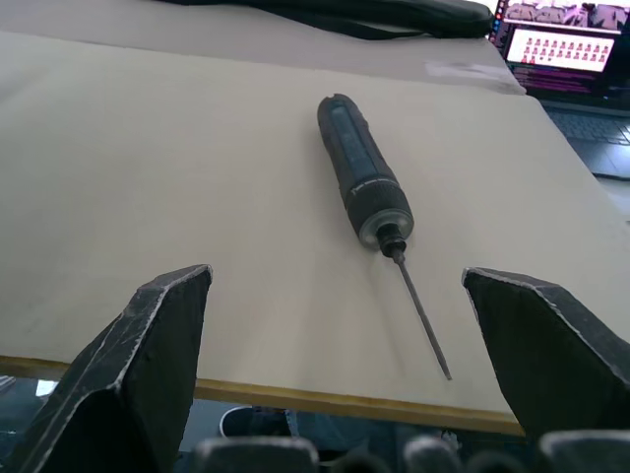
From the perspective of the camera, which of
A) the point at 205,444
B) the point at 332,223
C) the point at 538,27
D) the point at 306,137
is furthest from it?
the point at 538,27

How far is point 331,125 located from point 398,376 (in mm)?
189

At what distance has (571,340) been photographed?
6.5cm

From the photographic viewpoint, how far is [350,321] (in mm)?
206

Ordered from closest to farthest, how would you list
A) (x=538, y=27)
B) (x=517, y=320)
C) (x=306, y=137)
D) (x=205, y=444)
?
(x=205, y=444)
(x=517, y=320)
(x=306, y=137)
(x=538, y=27)

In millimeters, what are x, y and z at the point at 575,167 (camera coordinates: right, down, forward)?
(229, -65, 340)

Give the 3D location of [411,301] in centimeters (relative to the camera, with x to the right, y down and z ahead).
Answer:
(5.3, 3.4, 21.6)

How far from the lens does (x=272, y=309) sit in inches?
8.25

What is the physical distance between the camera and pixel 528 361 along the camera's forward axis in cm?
7.7

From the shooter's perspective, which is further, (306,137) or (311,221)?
(306,137)

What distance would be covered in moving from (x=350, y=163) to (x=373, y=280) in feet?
0.269

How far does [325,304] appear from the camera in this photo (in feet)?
0.701

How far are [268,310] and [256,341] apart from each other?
0.062 ft

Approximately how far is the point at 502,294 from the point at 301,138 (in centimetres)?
26.9

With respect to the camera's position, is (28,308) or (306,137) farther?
(306,137)

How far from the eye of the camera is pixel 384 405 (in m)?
0.175

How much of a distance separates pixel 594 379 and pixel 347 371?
13.5cm

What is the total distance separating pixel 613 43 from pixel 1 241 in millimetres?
993

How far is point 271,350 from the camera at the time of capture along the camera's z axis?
0.193m

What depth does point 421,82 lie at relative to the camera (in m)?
0.440

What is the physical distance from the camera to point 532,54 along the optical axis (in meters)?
0.772

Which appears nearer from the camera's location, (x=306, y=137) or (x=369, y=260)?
(x=369, y=260)

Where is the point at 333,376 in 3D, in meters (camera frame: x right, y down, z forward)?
(0.008, 0.065, 0.184)
